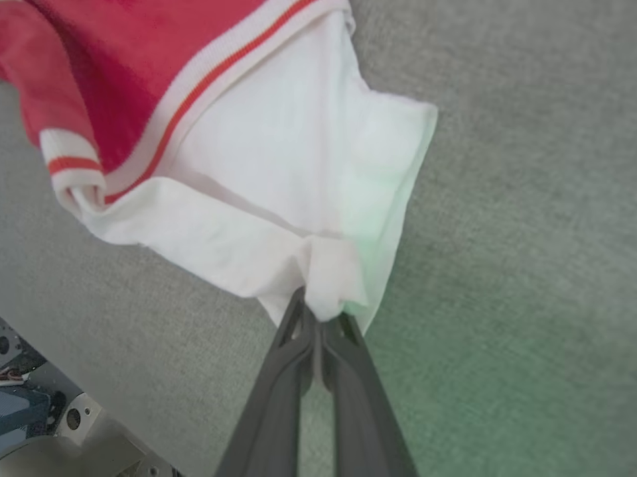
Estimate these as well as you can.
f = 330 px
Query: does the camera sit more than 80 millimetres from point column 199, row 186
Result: yes
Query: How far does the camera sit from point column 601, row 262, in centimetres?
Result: 10.1 centimetres
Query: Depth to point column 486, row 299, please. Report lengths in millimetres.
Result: 107 millimetres
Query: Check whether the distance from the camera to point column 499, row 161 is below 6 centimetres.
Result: no
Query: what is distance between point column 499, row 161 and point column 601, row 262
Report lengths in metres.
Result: 0.043 metres
